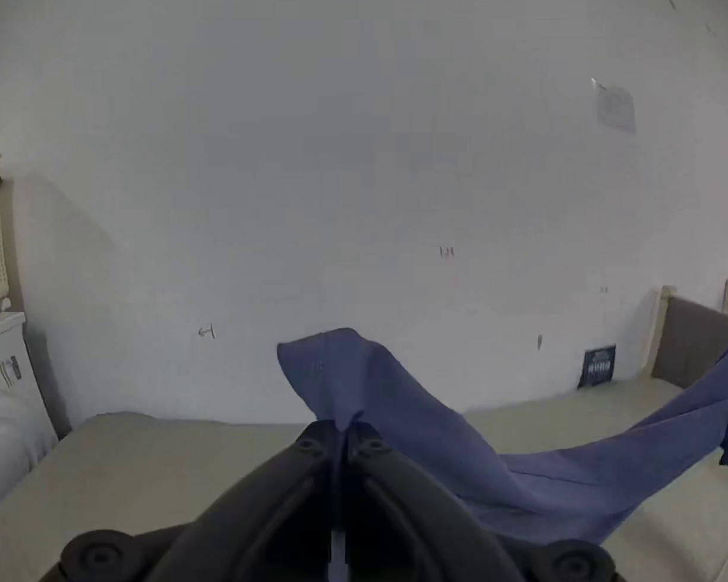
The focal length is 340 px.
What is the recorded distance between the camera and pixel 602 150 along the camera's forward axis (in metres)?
0.862

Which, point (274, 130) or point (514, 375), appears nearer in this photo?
point (274, 130)

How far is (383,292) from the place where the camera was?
2.806 feet

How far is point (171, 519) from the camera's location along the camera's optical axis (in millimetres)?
479

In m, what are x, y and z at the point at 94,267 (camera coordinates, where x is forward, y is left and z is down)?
(0.735, 0.753, -0.063)

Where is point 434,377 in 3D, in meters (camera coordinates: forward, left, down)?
(0.924, -0.203, 0.246)

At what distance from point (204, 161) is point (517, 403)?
112.6 cm

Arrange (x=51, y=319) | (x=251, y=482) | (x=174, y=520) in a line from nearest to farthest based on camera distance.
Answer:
(x=251, y=482), (x=174, y=520), (x=51, y=319)

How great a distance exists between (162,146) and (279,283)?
477mm

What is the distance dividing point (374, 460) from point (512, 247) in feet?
2.990

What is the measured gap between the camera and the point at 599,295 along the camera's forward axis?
96.3 centimetres

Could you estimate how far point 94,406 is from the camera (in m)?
0.812

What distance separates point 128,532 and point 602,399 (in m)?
1.307

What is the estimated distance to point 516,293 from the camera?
0.911 metres

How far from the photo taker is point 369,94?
0.747 meters

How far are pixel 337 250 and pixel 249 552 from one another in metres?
0.785

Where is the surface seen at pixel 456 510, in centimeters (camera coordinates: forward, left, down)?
(6.4, -2.2, 5.0)

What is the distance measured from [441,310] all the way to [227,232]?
23.20 inches

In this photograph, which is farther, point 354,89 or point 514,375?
point 514,375

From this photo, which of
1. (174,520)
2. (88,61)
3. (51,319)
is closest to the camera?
(174,520)

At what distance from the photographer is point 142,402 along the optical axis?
82.9 cm

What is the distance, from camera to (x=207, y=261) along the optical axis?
2.558ft
